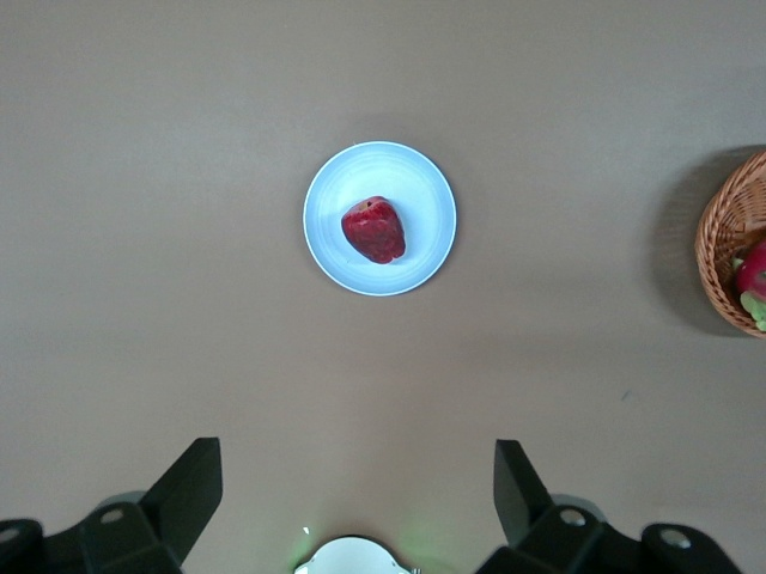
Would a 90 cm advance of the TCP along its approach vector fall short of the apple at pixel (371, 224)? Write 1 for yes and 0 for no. 0
